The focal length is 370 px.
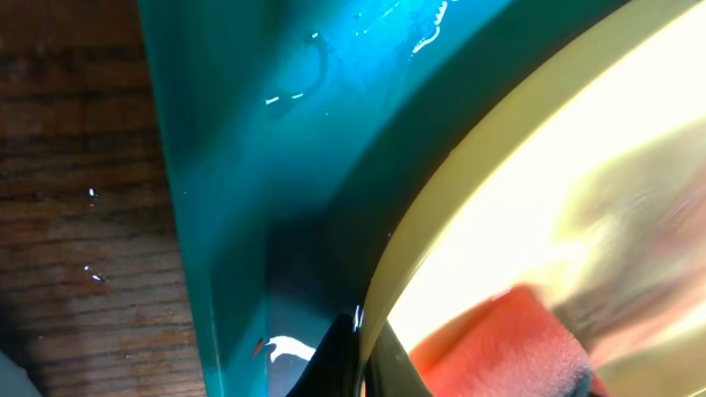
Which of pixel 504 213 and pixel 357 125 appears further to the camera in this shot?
pixel 504 213

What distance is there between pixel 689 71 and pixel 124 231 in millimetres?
113

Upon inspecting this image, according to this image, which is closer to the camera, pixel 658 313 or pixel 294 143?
pixel 294 143

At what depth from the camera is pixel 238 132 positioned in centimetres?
6.0

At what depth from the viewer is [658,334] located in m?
0.145

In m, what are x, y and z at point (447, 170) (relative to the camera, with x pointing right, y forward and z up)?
(0.018, 0.072, 0.005)

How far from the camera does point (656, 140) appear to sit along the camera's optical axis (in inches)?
3.22

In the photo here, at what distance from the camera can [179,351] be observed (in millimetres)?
96

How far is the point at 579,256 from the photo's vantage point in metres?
0.103

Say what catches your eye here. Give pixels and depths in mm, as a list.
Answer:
- plate (588, 165): 82 mm

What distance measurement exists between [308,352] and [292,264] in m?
0.037

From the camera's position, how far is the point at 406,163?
0.071 metres

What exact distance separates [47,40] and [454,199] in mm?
66

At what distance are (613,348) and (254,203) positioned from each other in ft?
0.513

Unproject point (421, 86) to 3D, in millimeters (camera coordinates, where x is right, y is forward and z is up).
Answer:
(11, 62, 19)

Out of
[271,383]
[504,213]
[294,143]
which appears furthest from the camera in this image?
[271,383]

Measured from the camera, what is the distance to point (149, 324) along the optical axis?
0.087 metres

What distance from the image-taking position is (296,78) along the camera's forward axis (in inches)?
2.22
